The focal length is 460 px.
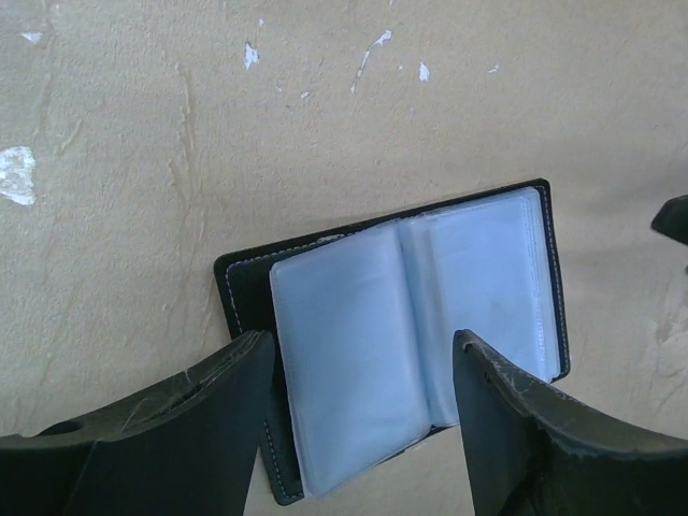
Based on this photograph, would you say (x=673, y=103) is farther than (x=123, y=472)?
Yes

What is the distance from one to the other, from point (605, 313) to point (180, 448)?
0.781 feet

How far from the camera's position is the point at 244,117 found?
0.169 m

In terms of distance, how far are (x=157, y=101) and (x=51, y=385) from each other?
0.099 metres

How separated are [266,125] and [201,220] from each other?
0.042 metres

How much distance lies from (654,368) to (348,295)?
0.705 feet

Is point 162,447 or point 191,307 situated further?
point 191,307

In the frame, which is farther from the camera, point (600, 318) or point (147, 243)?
point (600, 318)

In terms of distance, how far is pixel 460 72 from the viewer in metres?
0.197

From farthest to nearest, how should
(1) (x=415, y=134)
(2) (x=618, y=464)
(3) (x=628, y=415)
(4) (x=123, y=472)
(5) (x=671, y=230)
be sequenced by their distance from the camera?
1. (3) (x=628, y=415)
2. (1) (x=415, y=134)
3. (5) (x=671, y=230)
4. (4) (x=123, y=472)
5. (2) (x=618, y=464)

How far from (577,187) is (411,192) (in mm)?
97

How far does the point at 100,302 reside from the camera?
159 mm

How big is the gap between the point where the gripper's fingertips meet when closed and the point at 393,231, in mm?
55

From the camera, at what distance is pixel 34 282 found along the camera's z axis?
0.153 metres

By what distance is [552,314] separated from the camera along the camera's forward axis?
0.708ft

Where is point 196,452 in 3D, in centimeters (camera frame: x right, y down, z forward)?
(-2.7, 3.6, 8.8)

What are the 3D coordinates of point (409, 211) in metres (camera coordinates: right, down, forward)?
(0.028, -0.020, 0.195)

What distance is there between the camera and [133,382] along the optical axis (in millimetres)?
165

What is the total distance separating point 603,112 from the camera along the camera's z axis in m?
0.228

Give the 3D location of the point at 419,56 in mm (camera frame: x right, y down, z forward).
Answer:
(32, -84, 190)

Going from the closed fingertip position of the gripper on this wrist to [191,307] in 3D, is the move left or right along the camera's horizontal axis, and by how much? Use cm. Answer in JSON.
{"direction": "left", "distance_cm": 5.9}

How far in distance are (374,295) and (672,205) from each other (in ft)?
0.374

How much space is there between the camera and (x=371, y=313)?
0.586 ft

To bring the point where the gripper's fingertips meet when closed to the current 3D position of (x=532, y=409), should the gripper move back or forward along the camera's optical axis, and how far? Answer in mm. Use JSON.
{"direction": "back", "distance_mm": 69}

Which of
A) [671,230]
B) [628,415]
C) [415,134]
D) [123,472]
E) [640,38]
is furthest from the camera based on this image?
[628,415]

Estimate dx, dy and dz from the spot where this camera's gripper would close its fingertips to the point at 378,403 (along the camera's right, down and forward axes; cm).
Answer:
(0.9, 3.2, 3.6)

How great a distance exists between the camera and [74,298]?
15.7cm
